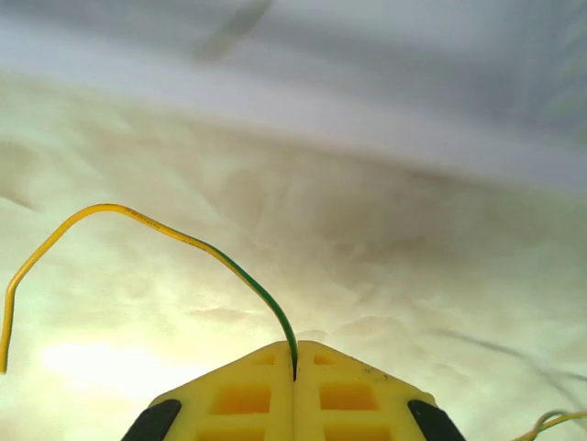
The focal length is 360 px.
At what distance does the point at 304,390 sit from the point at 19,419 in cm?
15.5

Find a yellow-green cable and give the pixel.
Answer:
(174, 234)

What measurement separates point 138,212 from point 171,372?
0.230 feet

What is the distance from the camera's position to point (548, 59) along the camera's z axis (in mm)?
154

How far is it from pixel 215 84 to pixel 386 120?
0.241 feet

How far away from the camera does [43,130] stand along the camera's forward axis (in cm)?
14.9

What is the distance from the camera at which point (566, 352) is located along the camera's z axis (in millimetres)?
163

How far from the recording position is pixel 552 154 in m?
0.159

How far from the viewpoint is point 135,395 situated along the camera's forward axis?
0.154m

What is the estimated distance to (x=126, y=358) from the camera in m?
0.154

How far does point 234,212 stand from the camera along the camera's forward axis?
154 millimetres

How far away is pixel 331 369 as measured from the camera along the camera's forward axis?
0.075 m

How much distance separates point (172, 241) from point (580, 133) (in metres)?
0.185

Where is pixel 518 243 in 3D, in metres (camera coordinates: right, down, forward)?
(0.101, 0.009, 0.160)

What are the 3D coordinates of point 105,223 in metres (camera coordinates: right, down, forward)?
(-0.079, 0.000, 0.152)
